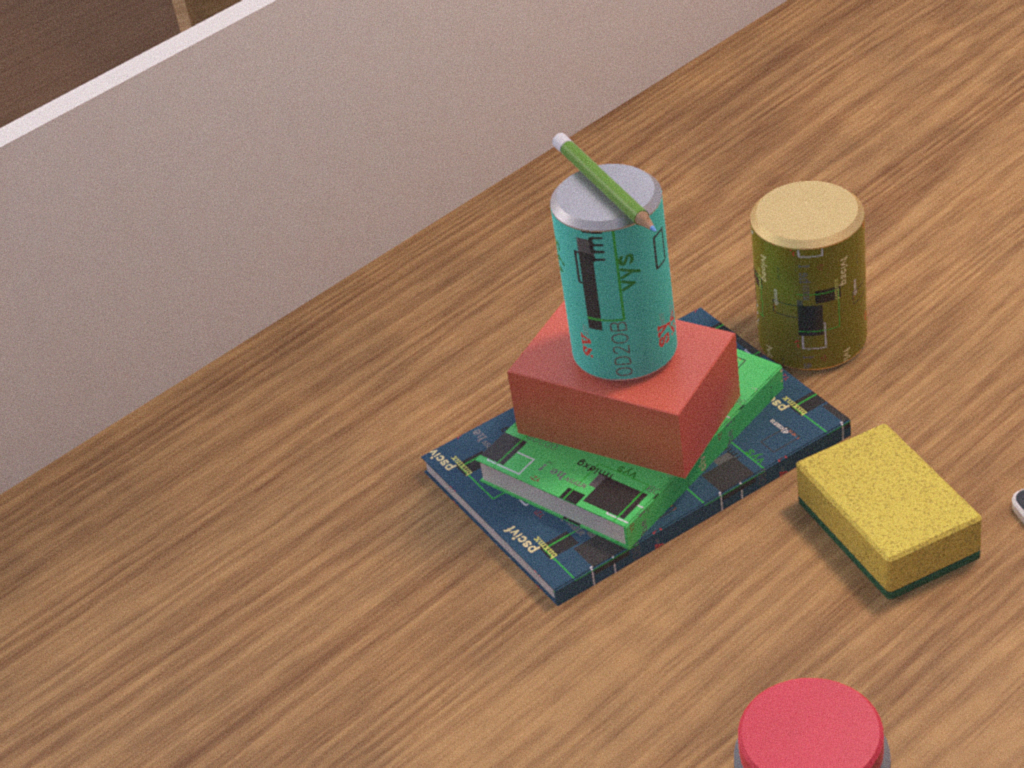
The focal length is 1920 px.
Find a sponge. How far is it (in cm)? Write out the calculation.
Location: (889, 511)
Opposite edges: (832, 446), (947, 572)
Apparent size = √((947 − 832)² + (572 − 446)²) = 171 px
Actual size ≈ 10.6 cm
Depth = focal length × actual size ÷ apparent size = 1920 × 10.6 ÷ 171 = 119.0 cm
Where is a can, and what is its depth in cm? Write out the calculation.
Location: (810, 275)
Opposite edges: (806, 181), (811, 370)
Apparent size = √((811 − 806)² + (370 − 181)²) = 189 px
Actual size ≈ 12.7 cm
Depth = focal length × actual size ÷ apparent size = 1920 × 12.7 ÷ 189 = 129.0 cm
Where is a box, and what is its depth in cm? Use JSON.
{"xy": [628, 411], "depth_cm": 117.4}
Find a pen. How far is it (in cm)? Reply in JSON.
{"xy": [603, 181], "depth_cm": 112.0}
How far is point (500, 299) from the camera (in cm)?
140.9
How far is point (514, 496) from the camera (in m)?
1.224
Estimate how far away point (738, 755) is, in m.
0.964
